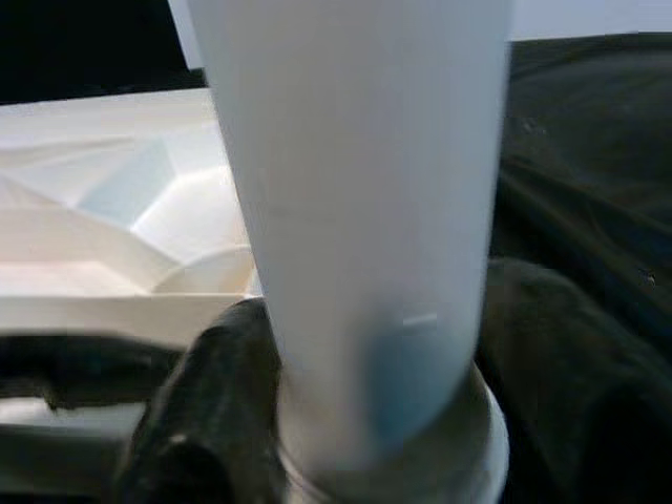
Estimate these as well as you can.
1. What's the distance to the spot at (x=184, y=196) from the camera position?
Approx. 10.6 inches.
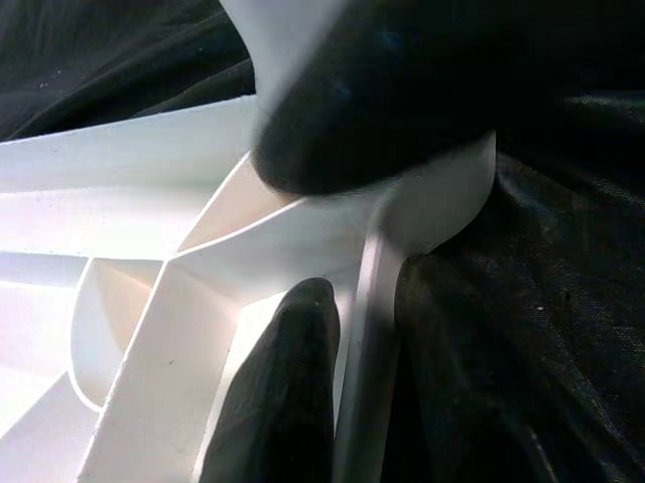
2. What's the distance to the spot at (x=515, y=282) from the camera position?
Approx. 3.7 inches.
